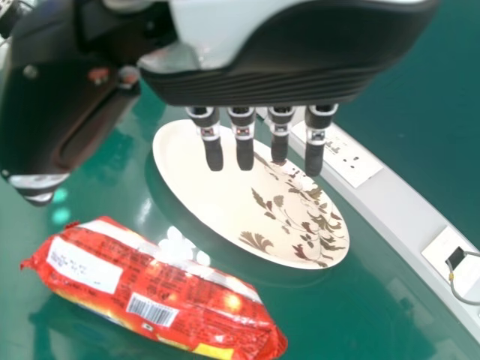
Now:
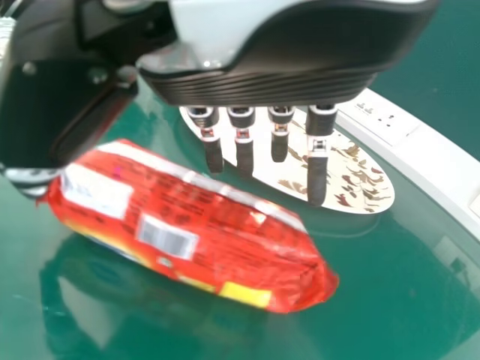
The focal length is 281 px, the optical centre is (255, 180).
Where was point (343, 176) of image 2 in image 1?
[302, 223]
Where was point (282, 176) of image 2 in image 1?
[246, 228]
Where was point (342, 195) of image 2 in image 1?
[300, 245]
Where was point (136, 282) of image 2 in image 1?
[116, 339]
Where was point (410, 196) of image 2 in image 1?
[367, 238]
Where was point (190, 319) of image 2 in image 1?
out of view
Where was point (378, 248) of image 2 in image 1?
[327, 299]
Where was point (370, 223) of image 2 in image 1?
[323, 273]
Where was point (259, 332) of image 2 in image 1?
out of view
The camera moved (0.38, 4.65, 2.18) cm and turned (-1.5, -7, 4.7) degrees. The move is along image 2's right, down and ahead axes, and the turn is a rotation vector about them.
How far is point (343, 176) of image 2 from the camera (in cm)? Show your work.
Same point in image 1: (302, 223)
Lens distortion: small
With the camera's turn undone = (302, 223) rotated by (1.5, 7, -4.7) degrees = (341, 211)
Disparity in y = 211 - 176 = 35 px
Pixels from centre = 211 - 180 = 31 px
Depth = (focal length · move down - pixels from centre · move ahead) / disparity = (281 · 4.65 - 31 · 2.18) / 35 = (1306.65 - 67.58) / 35 = 1239.07 / 35 = 35.4 cm
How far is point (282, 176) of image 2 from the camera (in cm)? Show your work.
Same point in image 1: (246, 228)
Lens distortion: small
With the camera's turn undone = (246, 228) rotated by (1.5, 7, -4.7) degrees = (284, 220)
Disparity in y = 220 - 176 = 44 px
Pixels from centre = 220 - 180 = 40 px
Depth = (focal length · move down - pixels from centre · move ahead) / disparity = (281 · 4.65 - 40 · 2.18) / 44 = (1306.65 - 87.2) / 44 = 1219.45 / 44 = 27.7 cm
